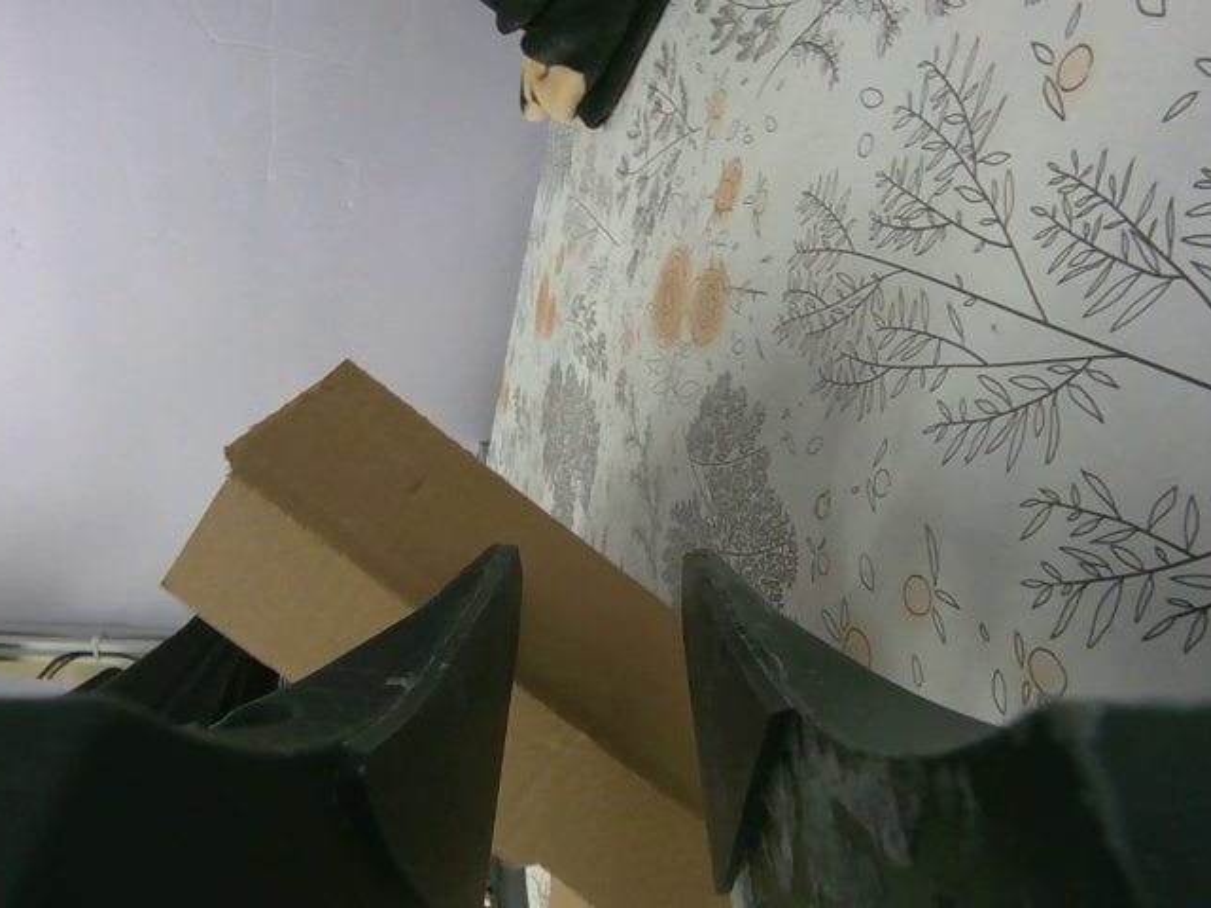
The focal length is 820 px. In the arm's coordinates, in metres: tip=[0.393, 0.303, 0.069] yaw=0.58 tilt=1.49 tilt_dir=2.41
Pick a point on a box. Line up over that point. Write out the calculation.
Box: at (358, 509)
Going straight down, the gripper lands at: (897, 590)
Error right in the picture ≈ -0.012 m
Error up in the picture ≈ 0.010 m
Picture right, in the arm's axes = (cos(yaw), sin(yaw)) = (cos(0.58), sin(0.58)) = (0.836, 0.548)
Picture up, in the arm's axes = (-sin(yaw), cos(yaw)) = (-0.548, 0.836)
Move = error right × picture right + error up × picture up = -0.012 × (0.836, 0.548) + 0.010 × (-0.548, 0.836) = (-0.016, 0.002) m
Goal = tip + move = (0.393, 0.303) + (-0.016, 0.002) = (0.377, 0.305) m
Distance to move = √((-0.016)² + 0.002²) = 0.016 m
Already lined up (within 0.02 m)? 0.016 < 0.02, so yes
